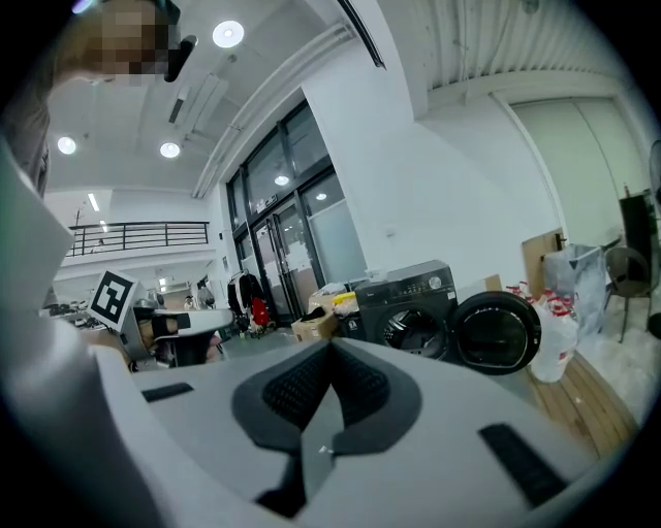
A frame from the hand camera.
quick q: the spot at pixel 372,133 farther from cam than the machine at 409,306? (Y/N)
Y.
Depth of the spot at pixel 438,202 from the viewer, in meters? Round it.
1.33 meters.
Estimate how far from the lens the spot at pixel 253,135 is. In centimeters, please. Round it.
292 centimeters.
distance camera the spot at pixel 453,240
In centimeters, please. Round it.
129 centimeters.
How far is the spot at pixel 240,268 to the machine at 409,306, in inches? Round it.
173 inches.
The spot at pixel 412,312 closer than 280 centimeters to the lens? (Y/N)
Y.
